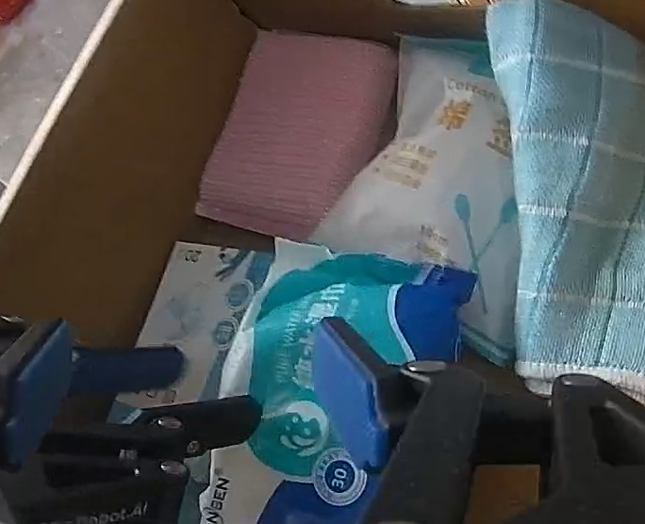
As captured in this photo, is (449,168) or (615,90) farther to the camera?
(449,168)

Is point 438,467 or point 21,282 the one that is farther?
point 21,282

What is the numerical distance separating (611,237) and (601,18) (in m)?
0.087

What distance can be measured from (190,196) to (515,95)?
0.172 m

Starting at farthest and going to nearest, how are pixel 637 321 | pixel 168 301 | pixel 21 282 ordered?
pixel 168 301 → pixel 21 282 → pixel 637 321

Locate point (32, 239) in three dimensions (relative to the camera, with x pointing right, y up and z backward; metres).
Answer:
(-0.126, 0.008, -0.289)

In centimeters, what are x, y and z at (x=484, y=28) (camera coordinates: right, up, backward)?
(7.7, 10.3, -30.4)

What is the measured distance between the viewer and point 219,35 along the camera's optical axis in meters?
0.351

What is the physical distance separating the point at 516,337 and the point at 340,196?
10.8 centimetres

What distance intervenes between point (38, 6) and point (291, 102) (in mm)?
1697

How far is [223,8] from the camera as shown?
13.81 inches

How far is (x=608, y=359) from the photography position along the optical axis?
0.760ft

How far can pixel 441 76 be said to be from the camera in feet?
1.023

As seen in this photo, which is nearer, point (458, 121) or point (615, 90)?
point (615, 90)

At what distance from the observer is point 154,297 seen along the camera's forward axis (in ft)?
1.132

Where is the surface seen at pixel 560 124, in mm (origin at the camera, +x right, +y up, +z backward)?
(91, 48, -251)

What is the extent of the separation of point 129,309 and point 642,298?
0.760 ft

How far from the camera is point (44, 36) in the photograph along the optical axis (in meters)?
1.639

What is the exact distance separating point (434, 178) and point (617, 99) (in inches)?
3.30

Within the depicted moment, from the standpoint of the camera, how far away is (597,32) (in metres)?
0.251

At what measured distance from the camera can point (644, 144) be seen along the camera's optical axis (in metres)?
0.243

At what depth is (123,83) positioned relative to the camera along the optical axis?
0.312 m

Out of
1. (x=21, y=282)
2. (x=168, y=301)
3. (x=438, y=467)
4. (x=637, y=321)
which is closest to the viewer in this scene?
(x=438, y=467)
